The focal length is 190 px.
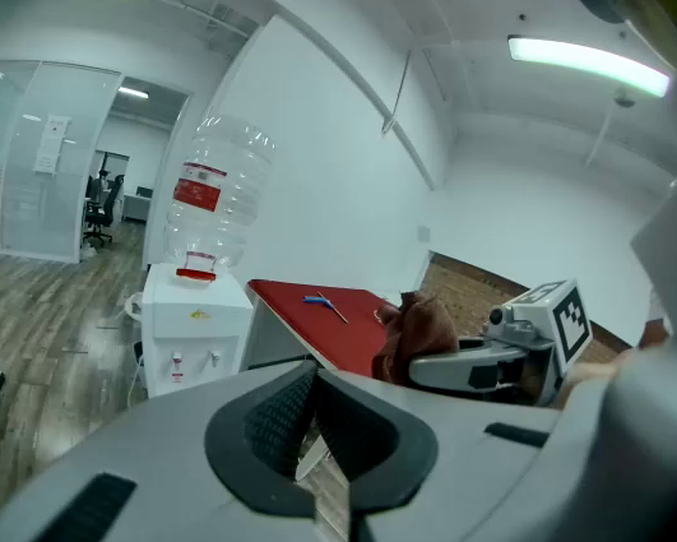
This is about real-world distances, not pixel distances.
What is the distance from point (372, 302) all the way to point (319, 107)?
1240 mm

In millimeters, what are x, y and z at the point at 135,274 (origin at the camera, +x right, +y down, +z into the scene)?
(-2329, 18, 1525)

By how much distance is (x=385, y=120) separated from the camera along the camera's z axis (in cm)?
113.3

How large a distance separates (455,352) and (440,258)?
246.9cm

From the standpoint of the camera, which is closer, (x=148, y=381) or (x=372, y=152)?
(x=148, y=381)

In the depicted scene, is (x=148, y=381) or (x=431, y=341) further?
(x=148, y=381)

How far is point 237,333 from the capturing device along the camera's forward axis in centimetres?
44.8

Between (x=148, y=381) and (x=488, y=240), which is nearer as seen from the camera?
(x=148, y=381)

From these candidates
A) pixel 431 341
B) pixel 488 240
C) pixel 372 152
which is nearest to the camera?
pixel 431 341

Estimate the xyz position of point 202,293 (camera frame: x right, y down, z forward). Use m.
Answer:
(-0.338, 0.056, 0.407)

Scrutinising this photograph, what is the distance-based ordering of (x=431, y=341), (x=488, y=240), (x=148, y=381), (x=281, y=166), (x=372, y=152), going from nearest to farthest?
(x=431, y=341) → (x=148, y=381) → (x=281, y=166) → (x=372, y=152) → (x=488, y=240)

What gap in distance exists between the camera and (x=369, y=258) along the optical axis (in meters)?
1.565

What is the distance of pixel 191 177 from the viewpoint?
33.5 cm

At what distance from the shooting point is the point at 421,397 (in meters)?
0.071

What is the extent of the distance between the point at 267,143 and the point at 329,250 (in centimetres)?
88.4

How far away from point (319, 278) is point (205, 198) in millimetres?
956

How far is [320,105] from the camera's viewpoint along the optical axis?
0.820m

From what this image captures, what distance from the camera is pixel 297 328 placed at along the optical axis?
0.688 m

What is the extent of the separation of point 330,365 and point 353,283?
40.13 inches

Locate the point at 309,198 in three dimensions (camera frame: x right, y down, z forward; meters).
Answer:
(-0.151, -0.391, 0.990)

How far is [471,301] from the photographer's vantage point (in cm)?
203.0

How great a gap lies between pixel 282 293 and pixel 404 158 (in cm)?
143.3

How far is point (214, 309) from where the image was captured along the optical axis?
1.270 feet
